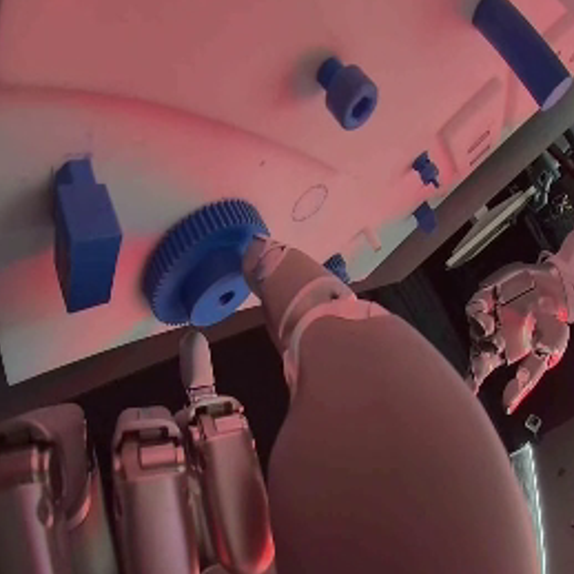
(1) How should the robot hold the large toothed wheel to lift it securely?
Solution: Pinch it firmly by the hub or rim.
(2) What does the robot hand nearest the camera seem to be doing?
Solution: It seems to be reaching for or grasping a blue part on the table.
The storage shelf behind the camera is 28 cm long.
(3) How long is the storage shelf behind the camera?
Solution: 28 cm
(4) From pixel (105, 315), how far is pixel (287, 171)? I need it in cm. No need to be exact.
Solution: 10
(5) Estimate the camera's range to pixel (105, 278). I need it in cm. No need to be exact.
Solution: 7
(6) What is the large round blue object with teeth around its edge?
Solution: It is a gear with a raised hub that has a hole in it.
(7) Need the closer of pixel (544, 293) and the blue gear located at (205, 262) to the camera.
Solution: blue gear located at (205, 262)
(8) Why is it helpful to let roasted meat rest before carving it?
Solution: Resting helps the meat hold on to its juices when it is cut.
